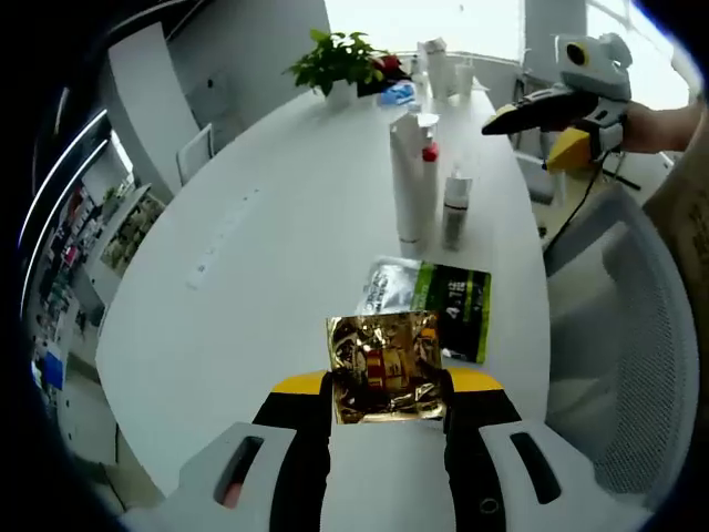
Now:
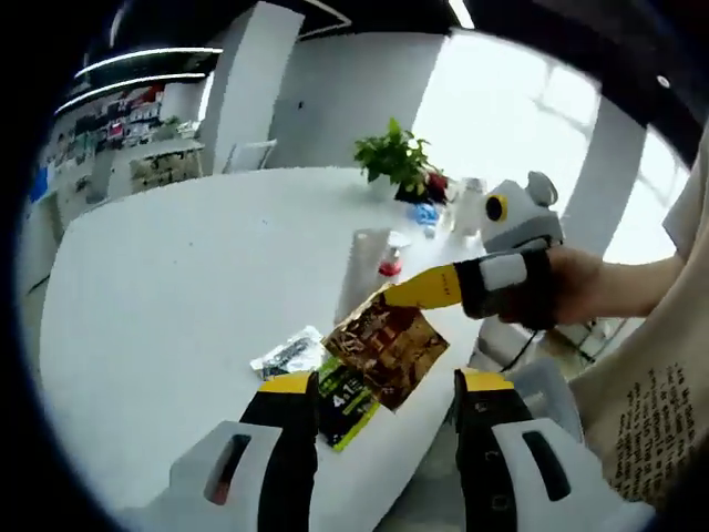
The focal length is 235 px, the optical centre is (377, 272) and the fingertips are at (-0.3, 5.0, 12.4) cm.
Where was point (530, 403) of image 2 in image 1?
[614, 234]
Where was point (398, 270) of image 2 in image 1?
[437, 152]
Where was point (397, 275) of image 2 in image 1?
[438, 157]
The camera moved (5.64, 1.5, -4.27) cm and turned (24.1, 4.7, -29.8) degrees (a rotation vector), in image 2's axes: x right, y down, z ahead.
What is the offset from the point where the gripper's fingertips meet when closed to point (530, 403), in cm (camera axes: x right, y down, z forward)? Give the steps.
Same point in image 1: (614, 234)
Lens distortion: noticeable, but triangulation still works here
With the camera's turn undone = (614, 234) rotated by (-24.1, -4.7, 29.8) degrees = (567, 457)
Parallax in y = 457 - 403 = 54 px
Pixels from centre = 457 - 272 = 185 px
Depth = (focal length × move down - pixels from centre × move ahead) / parallax = (235 × 1.5 - 185 × (-4.27)) / 54 = (352.5 - (-789.95)) / 54 = 1142.45 / 54 = 21.2 cm
Right of the camera ≈ 19.0 cm
Down from the camera ≈ 16.4 cm
Offset = (right, down, depth) - fingertips = (19.0, 16.4, 21.2) - (-0.3, 5.0, 12.4) = (19.3, 11.4, 8.8) cm
Between the fingers? no
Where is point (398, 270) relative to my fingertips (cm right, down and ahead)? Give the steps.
Same point in image 1: (437, 152)
Lens distortion: too large to triangulate
Estimated depth ≈ 32.2 cm
Right of the camera ≈ 2.8 cm
Down from the camera ≈ -0.1 cm
Offset = (right, down, depth) - fingertips = (2.8, -0.1, 32.2) - (-0.3, 5.0, 12.4) = (3.1, -5.1, 19.8) cm
Between the fingers? no
